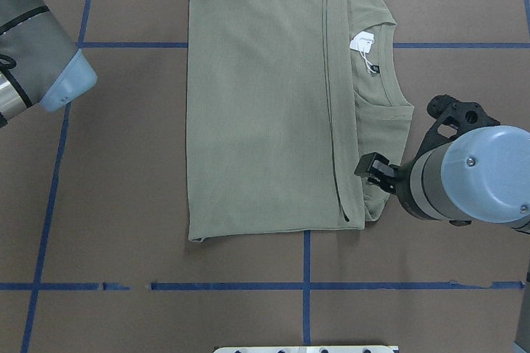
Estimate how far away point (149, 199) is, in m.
0.798
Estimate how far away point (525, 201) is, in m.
0.391
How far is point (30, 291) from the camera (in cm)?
75.0
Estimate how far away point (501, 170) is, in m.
0.394
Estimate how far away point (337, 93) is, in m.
0.855
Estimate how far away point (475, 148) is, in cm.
39.9
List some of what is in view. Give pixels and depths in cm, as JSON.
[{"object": "white paper price tag", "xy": [362, 42], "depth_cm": 89.7}]
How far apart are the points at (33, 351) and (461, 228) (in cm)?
64.9
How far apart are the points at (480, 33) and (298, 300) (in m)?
0.547
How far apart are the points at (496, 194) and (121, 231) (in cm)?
60.6
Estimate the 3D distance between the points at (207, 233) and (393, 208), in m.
0.287
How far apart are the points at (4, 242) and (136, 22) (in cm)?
40.9
